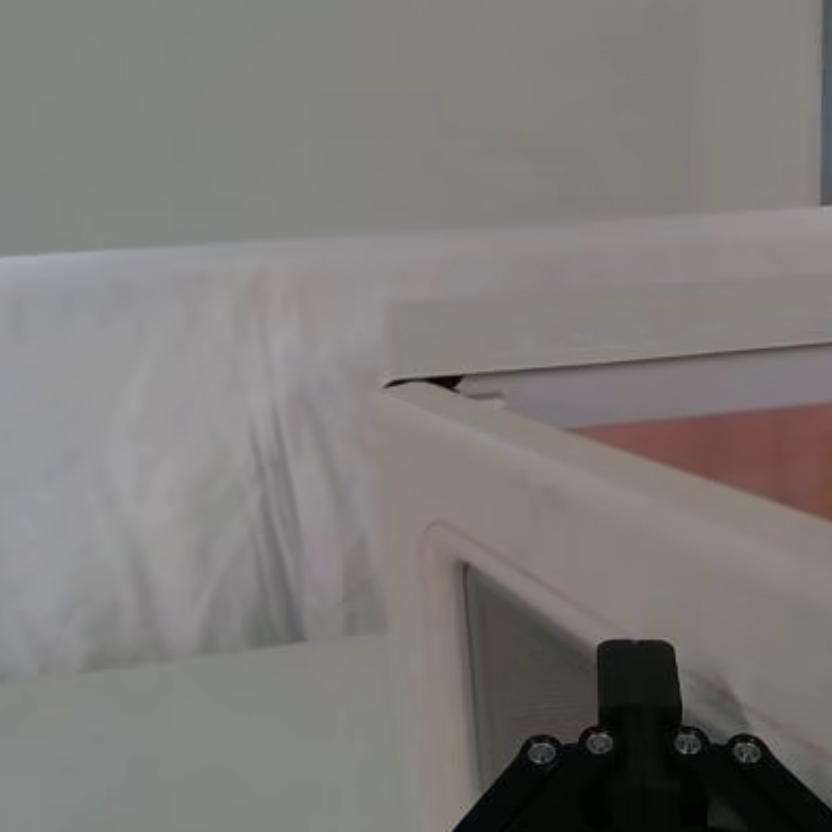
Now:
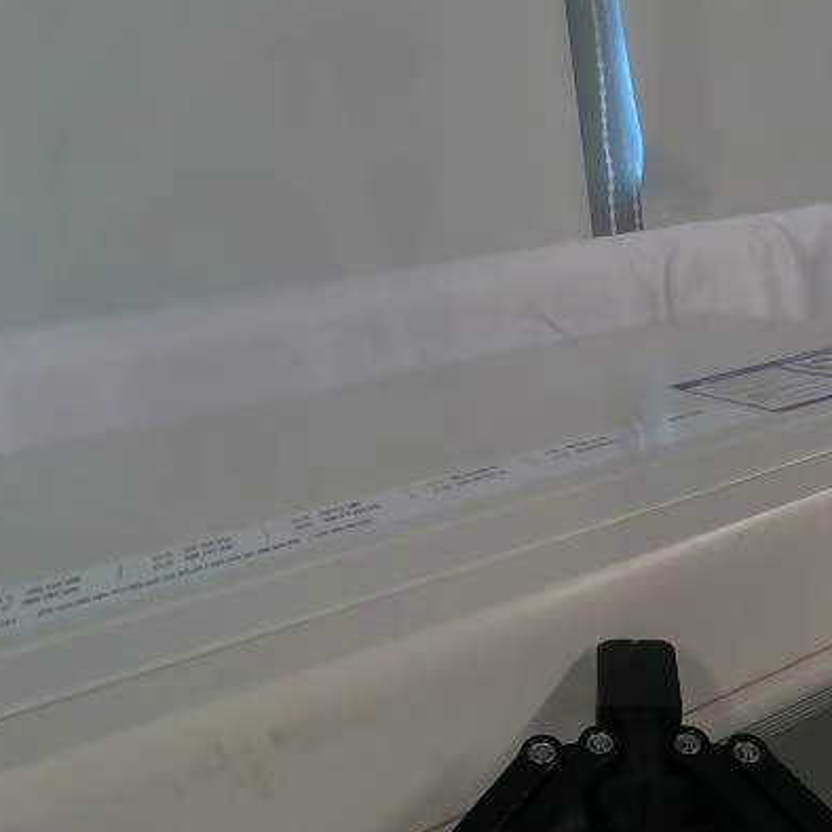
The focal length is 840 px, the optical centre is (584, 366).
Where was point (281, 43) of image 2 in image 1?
[597, 39]
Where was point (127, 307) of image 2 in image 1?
[470, 228]
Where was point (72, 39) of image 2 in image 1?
[458, 33]
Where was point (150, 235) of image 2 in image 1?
[491, 178]
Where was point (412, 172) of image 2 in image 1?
[682, 144]
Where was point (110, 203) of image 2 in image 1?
[468, 153]
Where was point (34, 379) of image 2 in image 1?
[447, 264]
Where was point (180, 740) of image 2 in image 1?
[647, 380]
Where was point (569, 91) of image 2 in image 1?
[815, 85]
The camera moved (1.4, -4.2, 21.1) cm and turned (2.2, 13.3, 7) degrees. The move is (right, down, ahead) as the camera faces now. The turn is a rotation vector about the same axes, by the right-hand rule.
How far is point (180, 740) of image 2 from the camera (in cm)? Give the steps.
In image 1: (647, 380)
Lens distortion: small
Corrected for the turn = (647, 380) rotated by (-2.2, -13.3, -7) degrees = (454, 417)
Parallax in y = 417 - 740 = -323 px
Pixels from centre = 417 - 366 = 51 px
Depth = (focal length * move down - pixels from centre * move ahead) / parallax = (840 * (-4.2) - 51 * 21.1) / (-323) = (-3528 - 1076.1) / (-323) = -4604.1 / (-323) = 14.3 cm
